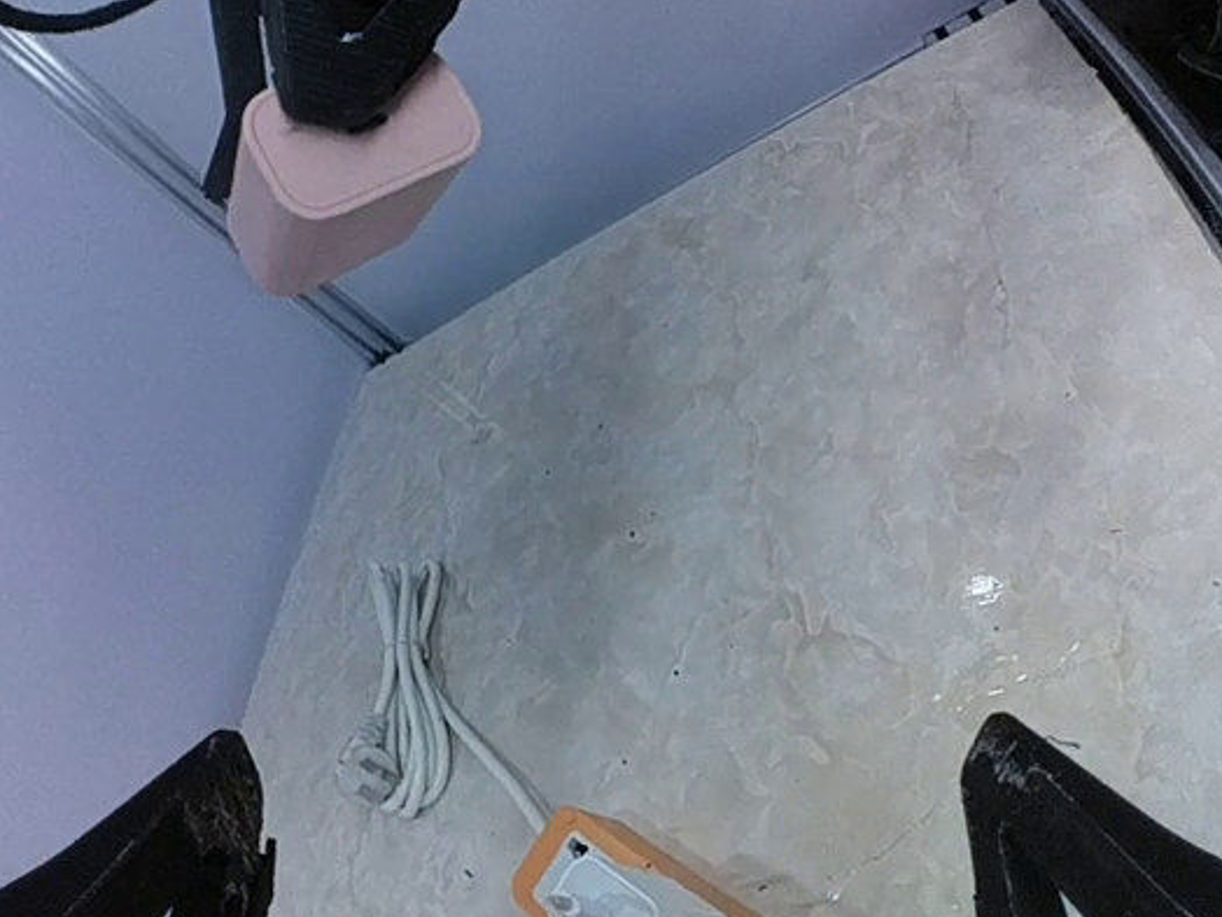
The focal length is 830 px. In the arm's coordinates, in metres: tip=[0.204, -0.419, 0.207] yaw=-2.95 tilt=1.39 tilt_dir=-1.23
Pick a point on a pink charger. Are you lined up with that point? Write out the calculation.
Pink charger: pixel (325, 199)
Where the gripper would land, going straight down: (1019, 914)
Gap right in the image: about -0.013 m
Gap up in the image: about 0.081 m
Image right, in the arm's axes = (cos(yaw), sin(yaw)) = (cos(-2.95), sin(-2.95)) = (-0.982, -0.190)
Image up, in the arm's axes = (-sin(yaw), cos(yaw)) = (0.190, -0.982)
Move = gap right * image right + gap up * image up = -0.013 * (-0.982, -0.190) + 0.081 * (0.190, -0.982) = (0.028, -0.077) m
New position = tip + move = (0.204, -0.419) + (0.028, -0.077) = (0.232, -0.496) m
Distance to move = sqrt(0.028^2 + (-0.077)^2) = 0.082 m
Lined up (within 0.02 m)? 0.082 >= 0.02, so no
